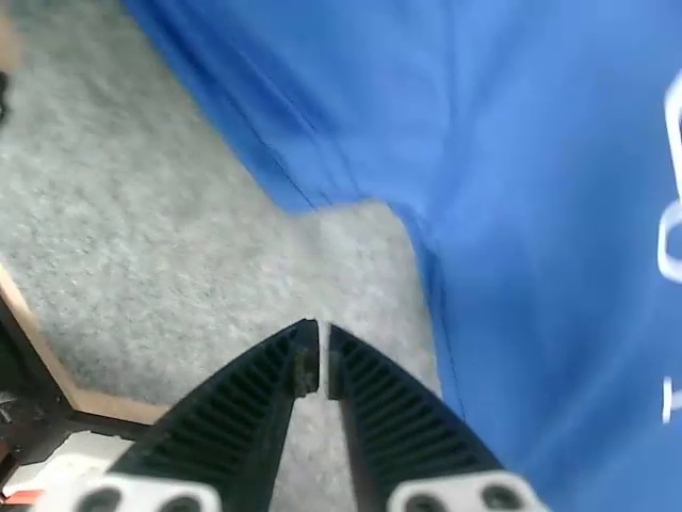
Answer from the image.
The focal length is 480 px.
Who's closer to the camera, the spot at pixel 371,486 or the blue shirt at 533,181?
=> The spot at pixel 371,486.
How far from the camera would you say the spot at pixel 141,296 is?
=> 20.2 centimeters.
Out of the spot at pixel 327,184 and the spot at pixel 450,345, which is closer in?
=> The spot at pixel 327,184.
